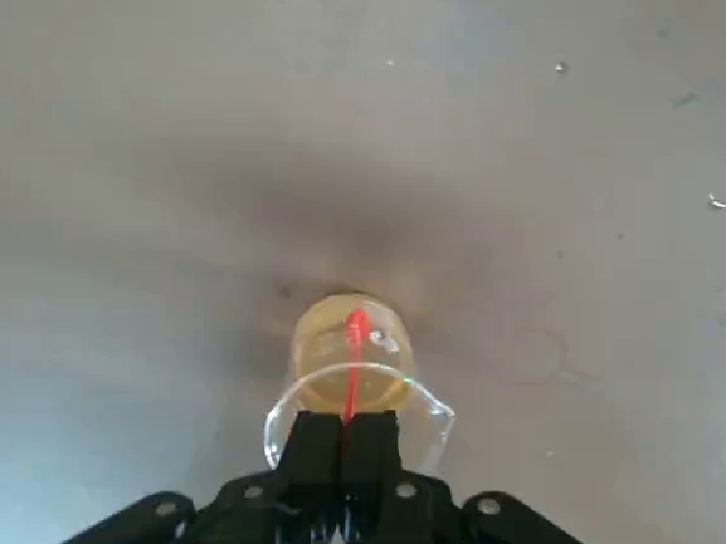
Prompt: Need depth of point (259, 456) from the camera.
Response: That's 0.327 m.

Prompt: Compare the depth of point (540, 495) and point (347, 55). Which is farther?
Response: Point (540, 495).

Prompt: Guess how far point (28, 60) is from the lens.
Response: Around 0.243 m.

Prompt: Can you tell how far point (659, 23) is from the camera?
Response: Estimated at 0.244 m.

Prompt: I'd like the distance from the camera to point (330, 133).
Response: Looks like 0.258 m.

